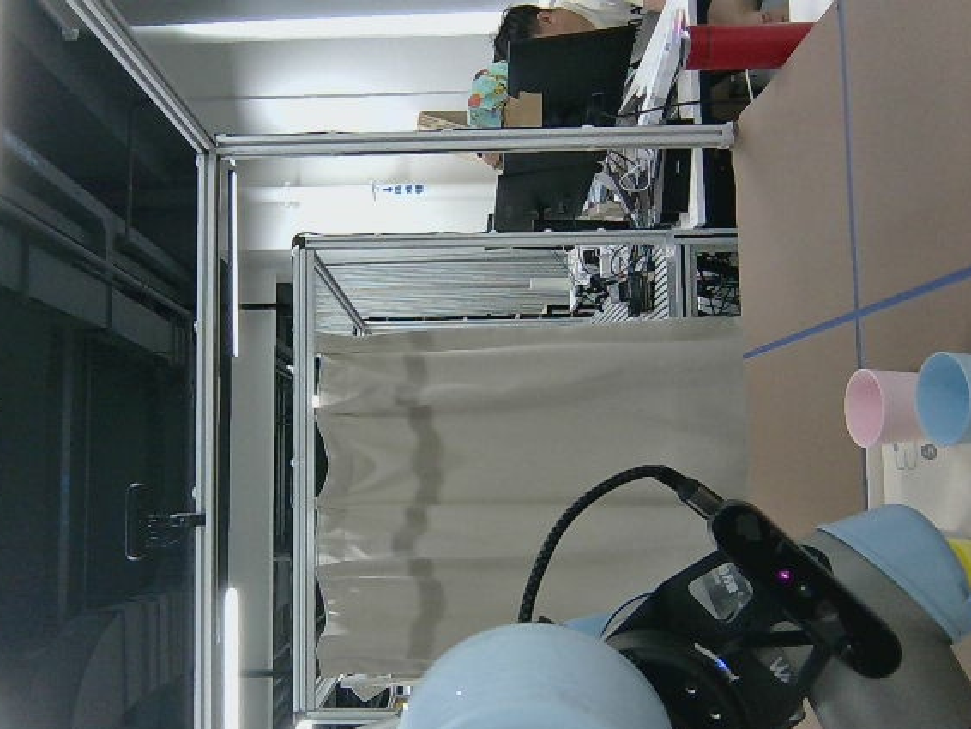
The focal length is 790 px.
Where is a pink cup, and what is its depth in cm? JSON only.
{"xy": [880, 398], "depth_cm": 72.8}
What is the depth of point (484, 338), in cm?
195.5
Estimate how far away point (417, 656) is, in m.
1.941
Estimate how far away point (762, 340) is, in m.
1.254
